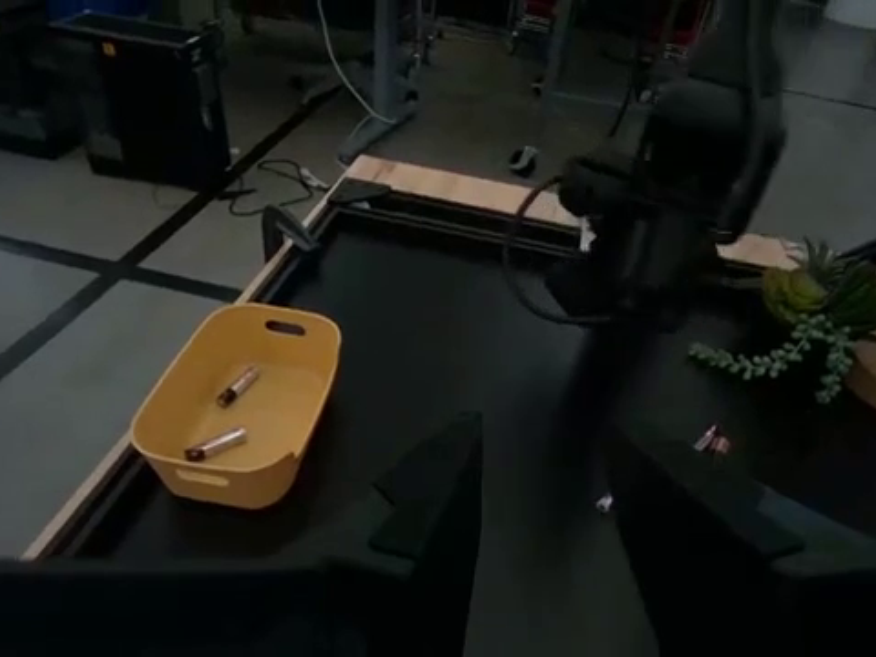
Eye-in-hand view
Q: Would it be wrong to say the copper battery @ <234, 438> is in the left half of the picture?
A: no
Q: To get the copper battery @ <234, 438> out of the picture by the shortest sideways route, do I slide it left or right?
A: left
